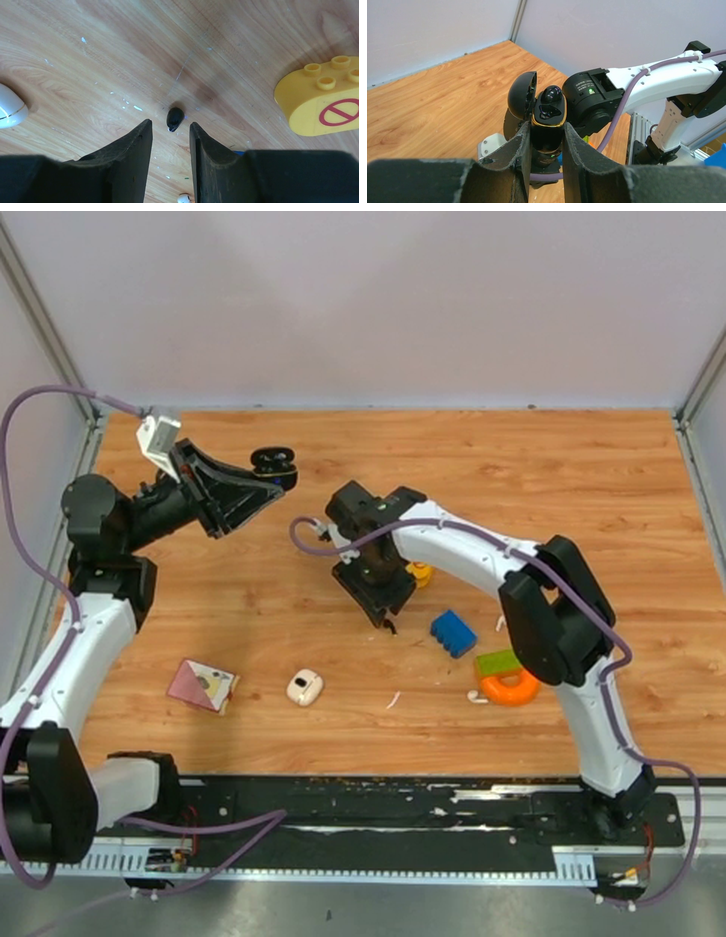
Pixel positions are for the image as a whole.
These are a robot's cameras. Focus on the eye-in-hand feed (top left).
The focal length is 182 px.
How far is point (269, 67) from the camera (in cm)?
13.2
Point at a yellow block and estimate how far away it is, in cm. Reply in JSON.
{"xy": [321, 101], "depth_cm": 10.9}
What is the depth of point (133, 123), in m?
0.181
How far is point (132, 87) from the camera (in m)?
0.152
